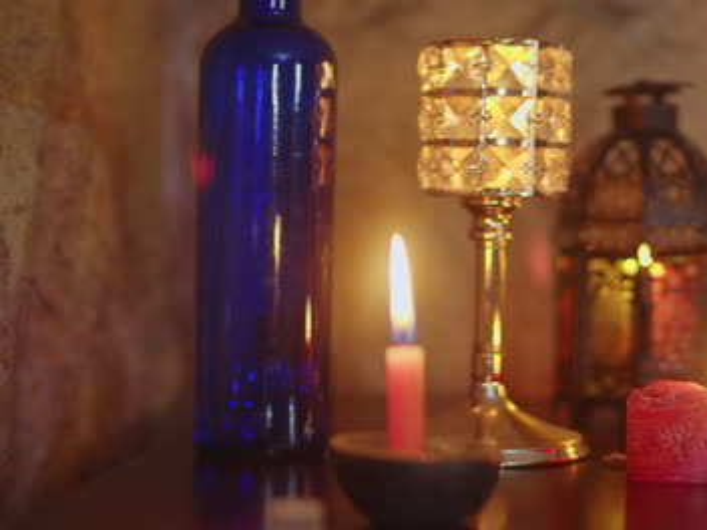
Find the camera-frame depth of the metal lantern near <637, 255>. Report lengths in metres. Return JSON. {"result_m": 1.220}
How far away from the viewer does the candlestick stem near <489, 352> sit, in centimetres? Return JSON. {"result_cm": 110.9}
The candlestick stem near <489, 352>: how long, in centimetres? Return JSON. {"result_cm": 15.3}
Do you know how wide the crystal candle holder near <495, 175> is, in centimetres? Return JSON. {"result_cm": 7.7}
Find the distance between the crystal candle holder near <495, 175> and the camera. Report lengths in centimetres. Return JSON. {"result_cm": 107.2}
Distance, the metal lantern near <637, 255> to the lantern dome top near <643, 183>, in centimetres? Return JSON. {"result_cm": 4.8}
